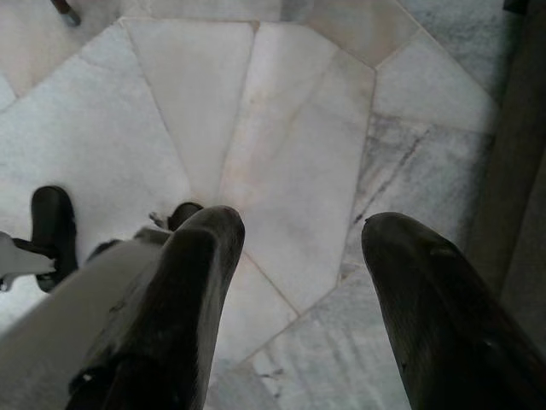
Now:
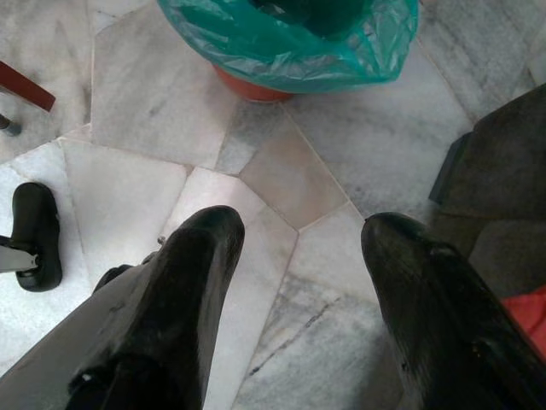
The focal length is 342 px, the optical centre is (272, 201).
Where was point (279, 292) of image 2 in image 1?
[368, 134]
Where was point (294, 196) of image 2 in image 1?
[365, 34]
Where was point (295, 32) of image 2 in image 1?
out of view
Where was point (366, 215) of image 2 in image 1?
[440, 39]
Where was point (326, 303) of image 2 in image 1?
[416, 138]
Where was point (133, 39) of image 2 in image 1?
out of view
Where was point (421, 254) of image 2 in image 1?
on the gripper
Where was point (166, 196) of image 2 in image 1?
[238, 57]
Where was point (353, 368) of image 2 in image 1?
[455, 199]
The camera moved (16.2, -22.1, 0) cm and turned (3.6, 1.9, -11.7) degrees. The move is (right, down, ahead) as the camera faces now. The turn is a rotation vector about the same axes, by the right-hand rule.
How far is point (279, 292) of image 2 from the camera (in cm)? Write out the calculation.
Same point in image 1: (368, 134)
Lens distortion: small
Corrected for the turn = (368, 134) rotated by (-3.6, -1.9, 11.7) degrees = (364, 176)
Parallax in y = 176 − 292 = -116 px
Pixels from centre = 176 − 201 = -25 px
Depth = (focal length × move down − pixels from centre × move ahead) / parallax = (342 × (-22.1) − (-25) × 0) / (-116) = (-7558.2 − 0) / (-116) = -7558.2 / (-116) = 65.2 cm
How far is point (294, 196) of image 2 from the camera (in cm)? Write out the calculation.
Same point in image 1: (365, 34)
Lens distortion: small
Corrected for the turn = (365, 34) rotated by (-3.6, -1.9, 11.7) degrees = (379, 81)
Parallax in y = 81 − 196 = -115 px
Pixels from centre = 81 − 201 = -120 px
Depth = (focal length × move down − pixels from centre × move ahead) / parallax = (342 × (-22.1) − (-120) × 0) / (-115) = (-7558.2 − 0) / (-115) = -7558.2 / (-115) = 65.7 cm
